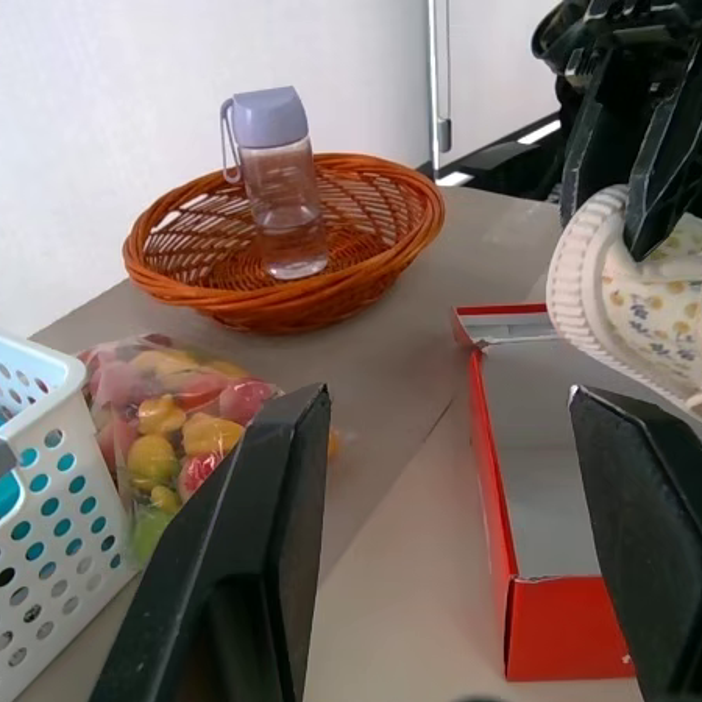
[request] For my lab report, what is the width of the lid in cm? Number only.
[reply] 4.9
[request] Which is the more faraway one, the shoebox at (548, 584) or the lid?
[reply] lid
